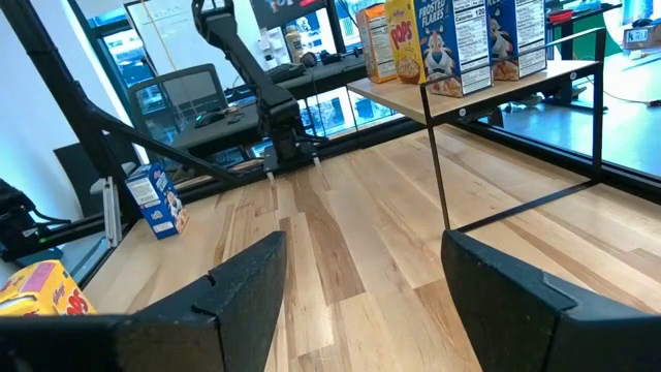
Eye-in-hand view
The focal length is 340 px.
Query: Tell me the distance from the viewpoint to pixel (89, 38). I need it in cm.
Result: around 299.4 centimetres
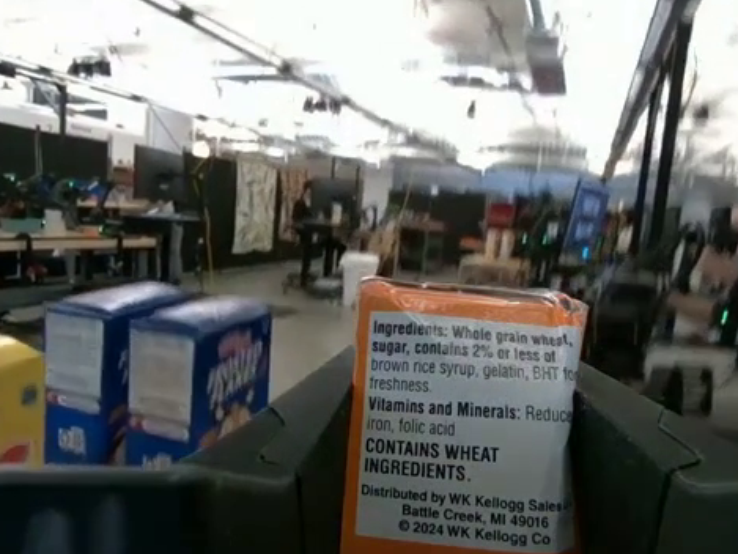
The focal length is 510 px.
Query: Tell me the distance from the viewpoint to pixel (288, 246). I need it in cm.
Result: around 662.0 centimetres
